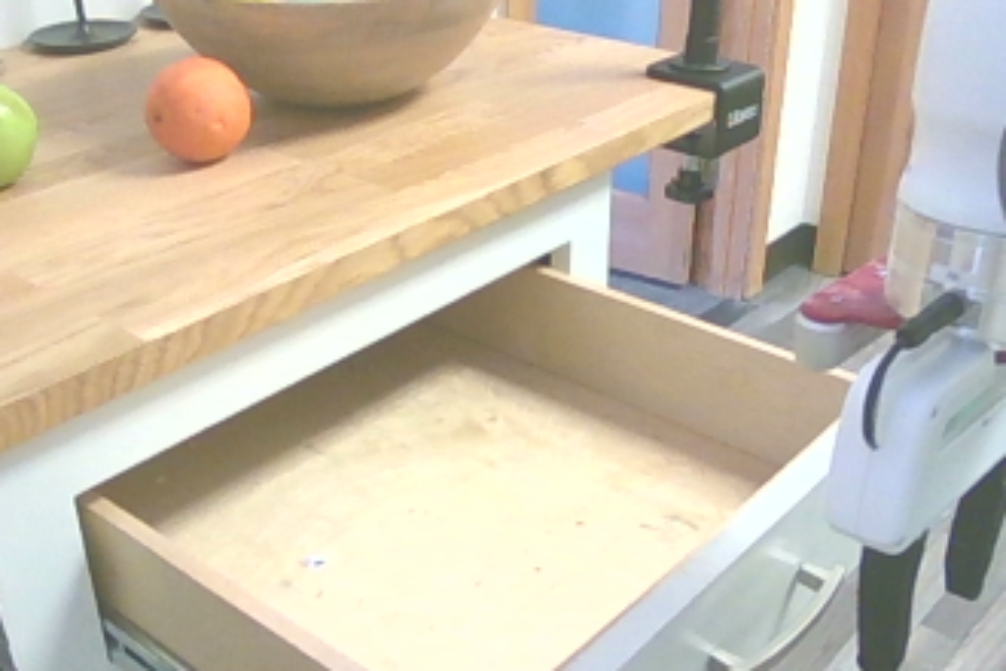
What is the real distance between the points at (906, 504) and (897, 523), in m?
0.008
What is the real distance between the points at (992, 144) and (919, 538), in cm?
17.1
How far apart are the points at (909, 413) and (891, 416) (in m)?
0.007
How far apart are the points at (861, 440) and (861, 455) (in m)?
0.006
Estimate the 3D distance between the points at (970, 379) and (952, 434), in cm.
2.5
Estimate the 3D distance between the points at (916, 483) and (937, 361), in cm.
5.0
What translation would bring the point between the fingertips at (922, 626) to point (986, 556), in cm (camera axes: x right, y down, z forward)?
3.7, -3.3, 1.1
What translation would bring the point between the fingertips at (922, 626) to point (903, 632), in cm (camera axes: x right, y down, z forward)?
-2.9, -1.0, -5.5
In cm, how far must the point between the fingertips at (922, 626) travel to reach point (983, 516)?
6.3
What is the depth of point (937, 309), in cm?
48.1
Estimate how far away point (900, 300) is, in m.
0.510
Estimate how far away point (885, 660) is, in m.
0.558
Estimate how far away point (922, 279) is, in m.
0.496
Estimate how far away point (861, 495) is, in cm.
48.0
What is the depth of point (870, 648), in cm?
56.1
